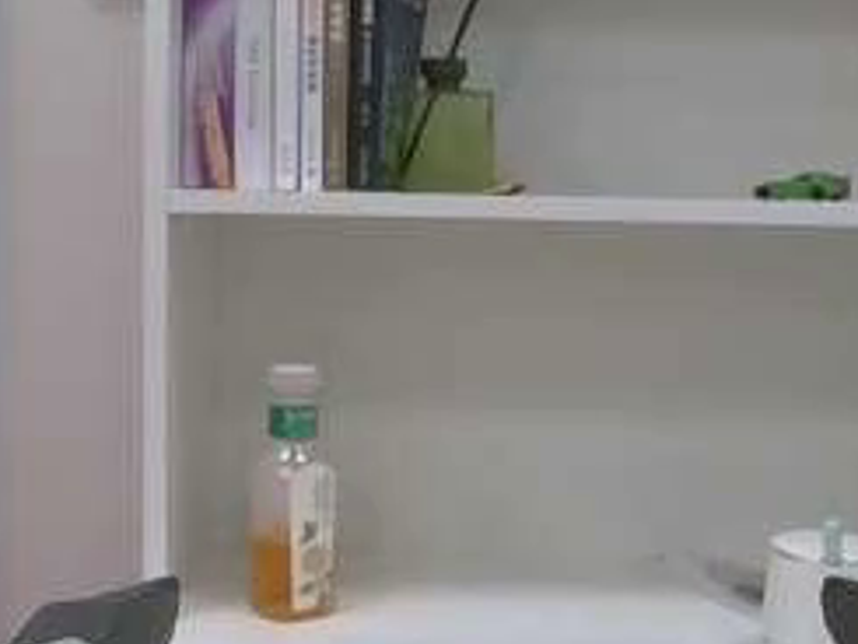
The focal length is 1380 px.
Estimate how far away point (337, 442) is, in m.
1.334
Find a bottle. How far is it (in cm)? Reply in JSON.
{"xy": [292, 495], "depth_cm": 110.4}
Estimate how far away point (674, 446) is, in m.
1.338
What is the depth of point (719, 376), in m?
1.333
